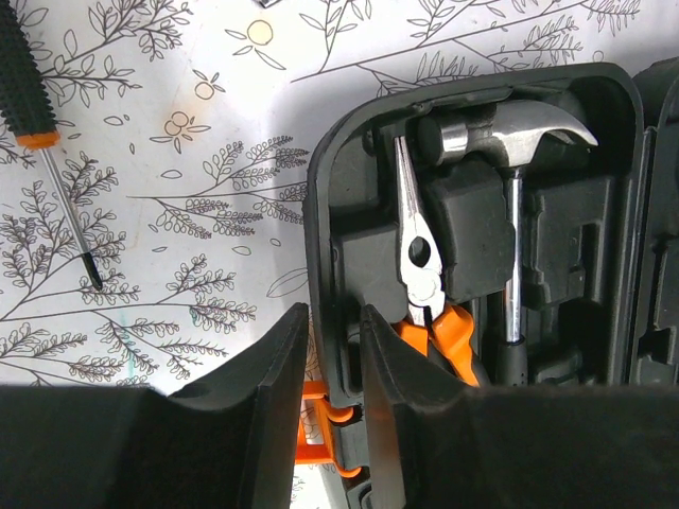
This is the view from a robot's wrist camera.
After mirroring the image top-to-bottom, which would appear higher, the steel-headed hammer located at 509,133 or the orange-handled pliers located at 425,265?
the orange-handled pliers
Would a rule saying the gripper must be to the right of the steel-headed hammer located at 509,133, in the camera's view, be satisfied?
no
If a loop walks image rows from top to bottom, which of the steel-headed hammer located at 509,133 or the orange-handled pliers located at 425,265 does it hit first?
the steel-headed hammer
